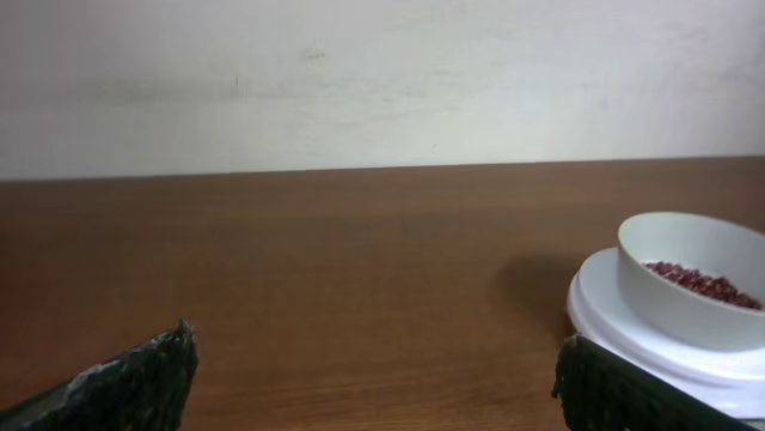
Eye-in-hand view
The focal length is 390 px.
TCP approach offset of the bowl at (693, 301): 121 mm
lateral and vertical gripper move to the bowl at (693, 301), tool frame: right by 194 mm; down by 80 mm
